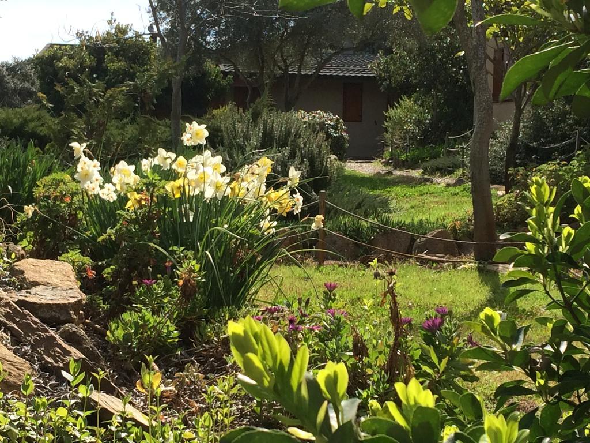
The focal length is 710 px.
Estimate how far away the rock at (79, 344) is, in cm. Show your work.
Endpoints: (58, 329), (105, 365)
True span ≈ 24.5 cm
Apparent span = √((105 - 58)² + (365 - 329)²) = 59 px
Distance from the camera = focal length × true span / apparent span = 710 × 24.5 / 59 = 294.8 cm
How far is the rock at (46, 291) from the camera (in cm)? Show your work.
Endpoints: (6, 294), (85, 294)
True span ≈ 35.3 cm
Apparent span = 85 - 6 = 79 px
Distance from the camera = focal length × true span / apparent span = 710 × 35.3 / 79 = 317.3 cm
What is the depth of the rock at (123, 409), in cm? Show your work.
Endpoints: (90, 395), (148, 421)
True span ≈ 22.1 cm
Apparent span = √((148 - 90)² + (421 - 395)²) = 64 px
Distance from the camera = focal length × true span / apparent span = 710 × 22.1 / 64 = 245.2 cm
